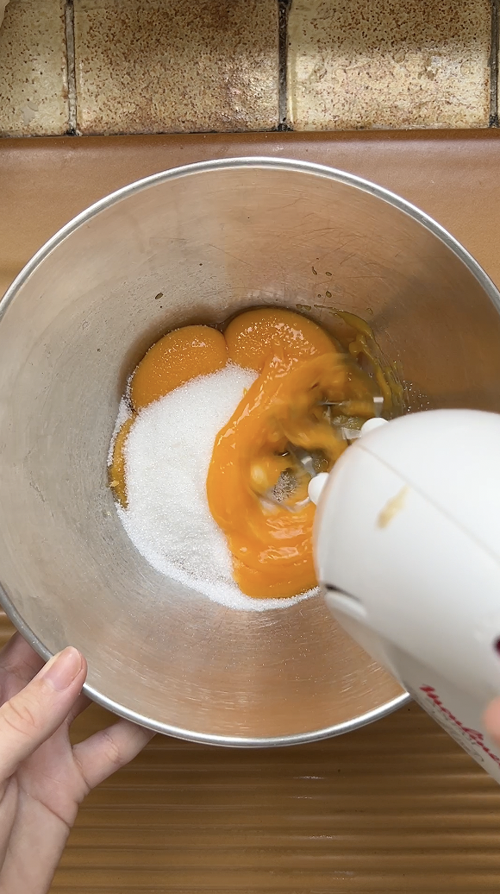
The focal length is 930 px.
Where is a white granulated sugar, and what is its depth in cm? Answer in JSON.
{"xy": [184, 487], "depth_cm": 37.1}
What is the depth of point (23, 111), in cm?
38.8
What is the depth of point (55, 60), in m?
0.385
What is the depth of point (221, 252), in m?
0.347
